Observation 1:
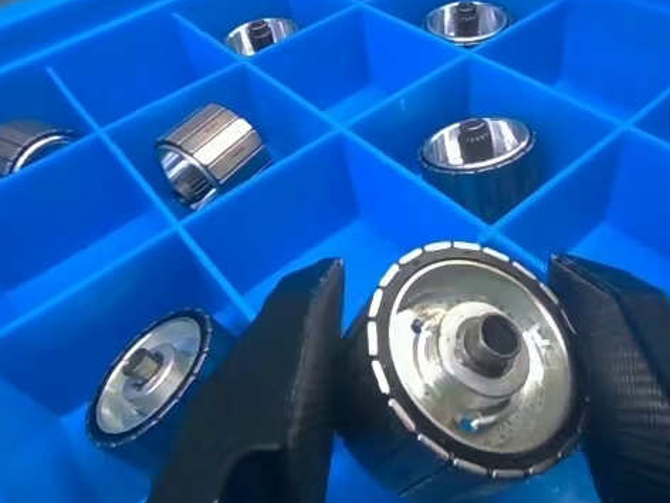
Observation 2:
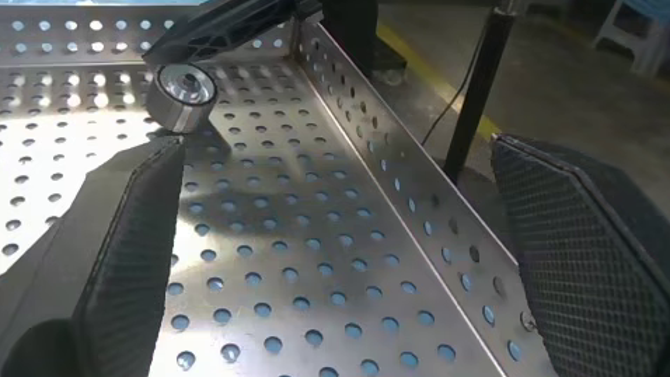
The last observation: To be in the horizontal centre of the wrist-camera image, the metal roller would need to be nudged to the right.
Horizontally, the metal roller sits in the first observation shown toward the right.
